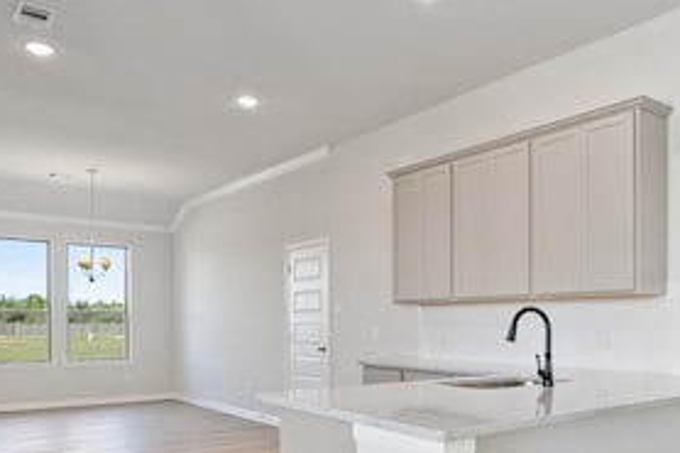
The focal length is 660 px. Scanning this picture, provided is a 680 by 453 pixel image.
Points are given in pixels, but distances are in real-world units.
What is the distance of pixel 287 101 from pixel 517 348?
8.69 ft

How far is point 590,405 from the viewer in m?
2.23

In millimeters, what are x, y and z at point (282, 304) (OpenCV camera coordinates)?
(-606, 919, 7499)

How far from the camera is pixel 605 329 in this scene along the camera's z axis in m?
3.82

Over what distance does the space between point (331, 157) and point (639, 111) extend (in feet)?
12.1

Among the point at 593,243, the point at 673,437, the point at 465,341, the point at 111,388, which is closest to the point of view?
the point at 673,437

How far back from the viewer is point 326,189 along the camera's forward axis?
6814mm

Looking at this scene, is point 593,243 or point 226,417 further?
point 226,417

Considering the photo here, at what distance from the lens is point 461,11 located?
3836mm

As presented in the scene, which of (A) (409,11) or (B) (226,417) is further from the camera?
(B) (226,417)

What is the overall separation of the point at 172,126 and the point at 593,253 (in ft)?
13.2

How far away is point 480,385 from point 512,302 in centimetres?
116

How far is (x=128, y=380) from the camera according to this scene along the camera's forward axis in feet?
32.4

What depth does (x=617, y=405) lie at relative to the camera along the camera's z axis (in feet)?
7.44

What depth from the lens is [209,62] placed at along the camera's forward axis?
15.6 feet

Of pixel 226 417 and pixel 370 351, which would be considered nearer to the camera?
pixel 370 351

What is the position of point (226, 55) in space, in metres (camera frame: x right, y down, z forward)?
(-0.69, -1.06, 4.61)

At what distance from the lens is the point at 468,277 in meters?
4.51

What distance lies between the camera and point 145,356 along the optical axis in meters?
10.0

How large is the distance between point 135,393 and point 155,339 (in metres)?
0.83

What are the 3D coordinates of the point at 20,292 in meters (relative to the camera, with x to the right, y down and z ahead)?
(-4.23, 0.98, 9.48)

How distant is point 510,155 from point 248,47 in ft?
5.85

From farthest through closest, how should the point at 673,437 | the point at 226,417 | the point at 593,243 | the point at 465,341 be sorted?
the point at 226,417 > the point at 465,341 > the point at 593,243 > the point at 673,437
